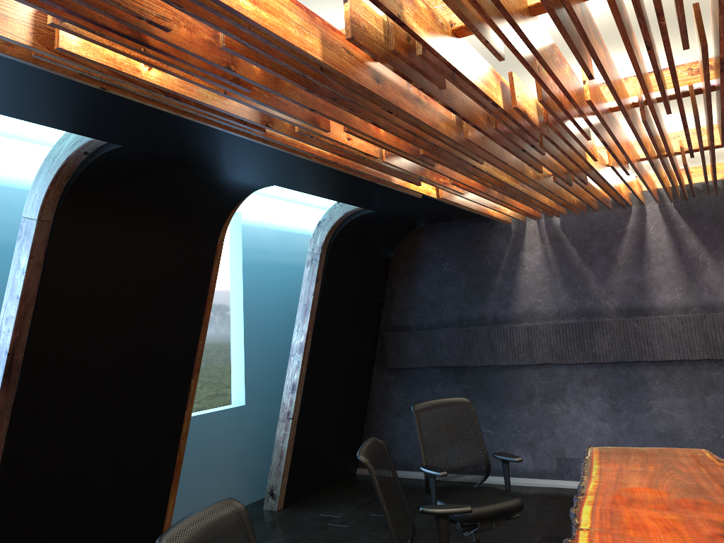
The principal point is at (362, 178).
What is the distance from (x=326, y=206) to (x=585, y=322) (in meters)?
3.87

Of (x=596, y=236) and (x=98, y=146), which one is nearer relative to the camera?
(x=98, y=146)

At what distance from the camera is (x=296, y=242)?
850 cm

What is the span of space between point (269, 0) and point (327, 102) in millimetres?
792

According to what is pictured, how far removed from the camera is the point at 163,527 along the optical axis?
5.17 meters

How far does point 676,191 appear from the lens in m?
6.04

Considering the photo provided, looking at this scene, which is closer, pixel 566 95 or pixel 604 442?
pixel 566 95

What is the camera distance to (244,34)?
2.36 metres

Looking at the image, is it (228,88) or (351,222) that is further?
(351,222)

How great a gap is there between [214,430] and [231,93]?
4.94m

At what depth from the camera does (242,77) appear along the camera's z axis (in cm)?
264

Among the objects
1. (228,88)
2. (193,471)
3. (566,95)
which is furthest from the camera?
(193,471)

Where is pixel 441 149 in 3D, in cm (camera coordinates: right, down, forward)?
(52, -19, 402)

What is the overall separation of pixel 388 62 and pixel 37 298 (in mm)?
2943

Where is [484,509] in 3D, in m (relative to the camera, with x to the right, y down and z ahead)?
(0.84, 2.28, 4.27)

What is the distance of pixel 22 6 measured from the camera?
2249 mm

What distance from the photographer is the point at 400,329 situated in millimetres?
7985

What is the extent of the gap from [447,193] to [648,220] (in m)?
2.60

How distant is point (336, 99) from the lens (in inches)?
119

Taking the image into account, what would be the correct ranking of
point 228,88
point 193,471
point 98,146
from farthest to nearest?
point 193,471
point 98,146
point 228,88

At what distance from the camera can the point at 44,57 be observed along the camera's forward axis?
2378 mm

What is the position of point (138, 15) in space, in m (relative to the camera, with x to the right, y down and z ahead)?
(-0.75, -0.55, 2.08)

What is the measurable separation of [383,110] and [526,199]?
3033mm
